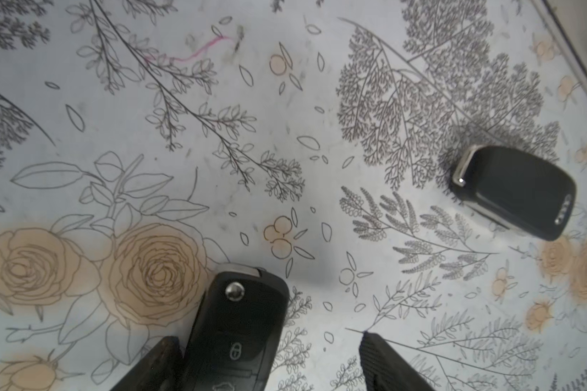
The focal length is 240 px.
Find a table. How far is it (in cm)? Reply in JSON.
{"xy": [291, 106], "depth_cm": 10.1}
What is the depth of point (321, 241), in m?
0.111
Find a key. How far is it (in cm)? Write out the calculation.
Pixel: (239, 337)
Opposite edges: (190, 334), (272, 365)
Size in pixels = √((272 - 190)² + (365 - 334)²) = 88 px
Actual size ≈ 3.3 cm
Depth = focal length × actual size / size in pixels = 240 × 3.3 / 88 = 9.0 cm
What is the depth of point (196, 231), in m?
0.096
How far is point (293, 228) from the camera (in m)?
0.107
